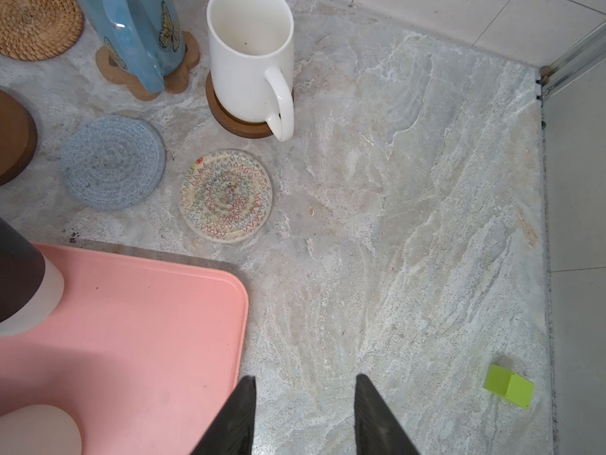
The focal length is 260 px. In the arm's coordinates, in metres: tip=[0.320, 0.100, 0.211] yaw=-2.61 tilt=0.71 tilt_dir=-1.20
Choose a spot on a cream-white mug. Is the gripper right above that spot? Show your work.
Cream-white mug: pixel (250, 25)
Where the gripper would land: (272, 337)
Error right in the image ~ -0.033 m
Error up in the image ~ 0.309 m
Image right, in the arm's axes = (cos(yaw), sin(yaw)) = (cos(-2.61), sin(-2.61)) = (-0.862, -0.507)
Image up, in the arm's axes = (-sin(yaw), cos(yaw)) = (0.507, -0.862)
Move = error right * image right + error up * image up = -0.033 * (-0.862, -0.507) + 0.309 * (0.507, -0.862) = (0.185, -0.250) m
Target = tip + move = (0.320, 0.100) + (0.185, -0.250) = (0.505, -0.150) m
Distance to move = sqrt(0.185**2 + (-0.250)**2) = 0.311 m
Lined up (within 0.02 m)? 0.311 >= 0.02, so no
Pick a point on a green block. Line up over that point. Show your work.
Green block: pixel (505, 383)
Where the gripper would land: (272, 337)
Error right in the image ~ 0.266 m
Error up in the image ~ -0.049 m
Image right, in the arm's axes = (cos(yaw), sin(yaw)) = (cos(-2.61), sin(-2.61)) = (-0.862, -0.507)
Image up, in the arm's axes = (-sin(yaw), cos(yaw)) = (0.507, -0.862)
Move = error right * image right + error up * image up = 0.266 * (-0.862, -0.507) + (-0.049) * (0.507, -0.862) = (-0.254, -0.093) m
Target = tip + move = (0.320, 0.100) + (-0.254, -0.093) = (0.066, 0.007) m
Distance to move = sqrt((-0.254)**2 + (-0.093)**2) = 0.270 m
Lined up before moving (within 0.02 m)? 0.270 >= 0.02, so no
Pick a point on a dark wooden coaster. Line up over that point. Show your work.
Dark wooden coaster: pixel (177, 78)
Where the gripper would land: (272, 337)
Error right in the image ~ -0.123 m
Error up in the image ~ 0.289 m
Image right, in the arm's axes = (cos(yaw), sin(yaw)) = (cos(-2.61), sin(-2.61)) = (-0.862, -0.507)
Image up, in the arm's axes = (-sin(yaw), cos(yaw)) = (0.507, -0.862)
Move = error right * image right + error up * image up = -0.123 * (-0.862, -0.507) + 0.289 * (0.507, -0.862) = (0.253, -0.187) m
Target = tip + move = (0.320, 0.100) + (0.253, -0.187) = (0.573, -0.087) m
Distance to move = sqrt(0.253**2 + (-0.187)**2) = 0.315 m
Lined up before moving (within 0.02 m)? 0.315 >= 0.02, so no
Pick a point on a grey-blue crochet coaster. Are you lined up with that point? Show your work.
Grey-blue crochet coaster: pixel (114, 154)
Where the gripper would land: (272, 337)
Error right in the image ~ -0.182 m
Error up in the image ~ 0.189 m
Image right, in the arm's axes = (cos(yaw), sin(yaw)) = (cos(-2.61), sin(-2.61)) = (-0.862, -0.507)
Image up, in the arm's axes = (-sin(yaw), cos(yaw)) = (0.507, -0.862)
Move = error right * image right + error up * image up = -0.182 * (-0.862, -0.507) + 0.189 * (0.507, -0.862) = (0.253, -0.071) m
Target = tip + move = (0.320, 0.100) + (0.253, -0.071) = (0.573, 0.029) m
Distance to move = sqrt(0.253**2 + (-0.071)**2) = 0.263 m
Lined up (within 0.02 m)? 0.263 >= 0.02, so no
